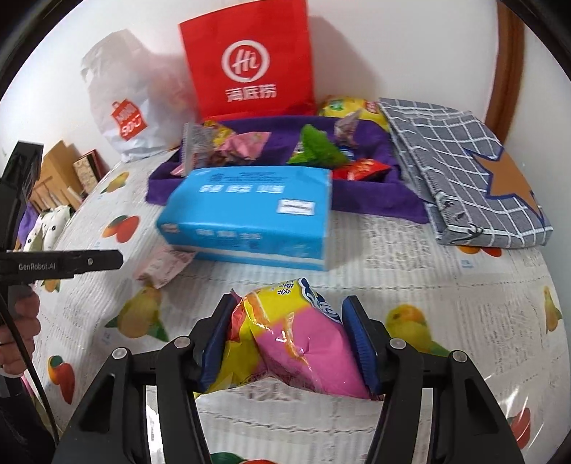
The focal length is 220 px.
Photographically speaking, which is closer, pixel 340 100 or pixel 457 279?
pixel 457 279

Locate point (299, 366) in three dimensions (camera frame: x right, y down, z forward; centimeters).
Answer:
(0.5, 5.4, 7.8)

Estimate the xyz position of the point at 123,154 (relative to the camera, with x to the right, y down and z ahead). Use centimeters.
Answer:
(-40.0, -19.7, 42.1)

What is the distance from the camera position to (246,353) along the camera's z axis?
8.7 centimetres

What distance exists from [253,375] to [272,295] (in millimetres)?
40

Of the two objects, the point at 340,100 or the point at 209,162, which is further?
the point at 340,100

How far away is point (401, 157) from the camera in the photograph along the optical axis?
0.999ft

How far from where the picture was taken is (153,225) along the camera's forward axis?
0.862 ft

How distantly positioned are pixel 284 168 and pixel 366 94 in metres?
0.363

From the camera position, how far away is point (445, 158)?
0.878 feet

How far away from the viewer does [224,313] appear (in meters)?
0.093

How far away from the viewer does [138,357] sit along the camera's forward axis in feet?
0.209

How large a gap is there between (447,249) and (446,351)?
0.112m

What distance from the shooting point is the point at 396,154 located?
31.8 cm

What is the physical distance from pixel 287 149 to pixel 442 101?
407mm

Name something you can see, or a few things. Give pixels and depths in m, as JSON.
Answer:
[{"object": "tissue pack", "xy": [249, 213], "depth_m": 0.171}, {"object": "folded grey checked fabric box", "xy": [463, 170], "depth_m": 0.251}]

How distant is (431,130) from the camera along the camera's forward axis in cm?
31.8

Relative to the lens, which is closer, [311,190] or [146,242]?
[311,190]
